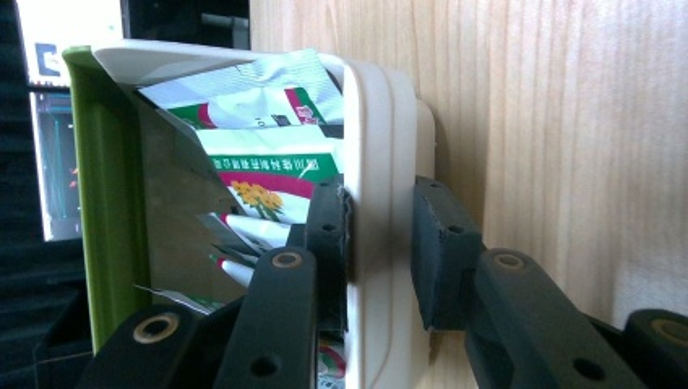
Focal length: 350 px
Q1. Which lies at the greater depth: the spot at column 336, row 276 or the spot at column 409, row 17?
A1. spot at column 409, row 17

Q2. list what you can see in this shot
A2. A white and green bin with printed packets in it, a black gripper holding its side, a light wooden surface, and what look like lit screens in the corner.

Q3. i need the depth for the box wall near column 377, row 162
[inches]
A3. 3

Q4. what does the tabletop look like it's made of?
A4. light wood or wood laminate

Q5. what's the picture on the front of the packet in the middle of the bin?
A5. yellow-orange flowers

Q6. Along the camera's depth axis, how much farther is the spot at column 62, row 252 than the spot at column 584, row 104 in inches?
A6. 52

